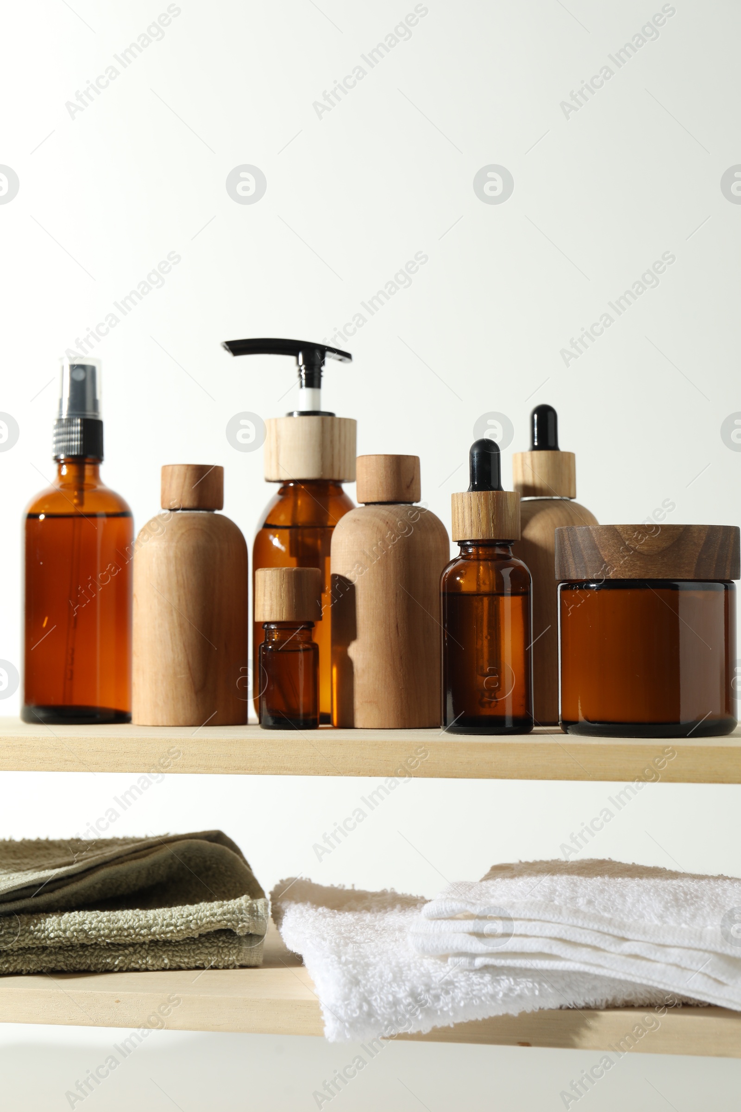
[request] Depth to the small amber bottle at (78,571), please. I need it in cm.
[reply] 69.5 centimetres
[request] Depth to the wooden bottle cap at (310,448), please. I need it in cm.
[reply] 68.8 centimetres
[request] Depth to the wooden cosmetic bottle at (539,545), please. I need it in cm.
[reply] 68.4 centimetres
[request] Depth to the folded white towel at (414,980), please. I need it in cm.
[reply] 61.1 centimetres
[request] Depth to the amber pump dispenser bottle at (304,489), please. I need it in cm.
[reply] 70.0 centimetres
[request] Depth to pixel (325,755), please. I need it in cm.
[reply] 62.3 centimetres
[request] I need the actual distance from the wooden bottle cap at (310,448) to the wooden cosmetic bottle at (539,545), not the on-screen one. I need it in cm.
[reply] 10.3 centimetres
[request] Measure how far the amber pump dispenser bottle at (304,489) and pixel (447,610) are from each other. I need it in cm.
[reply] 9.0 centimetres
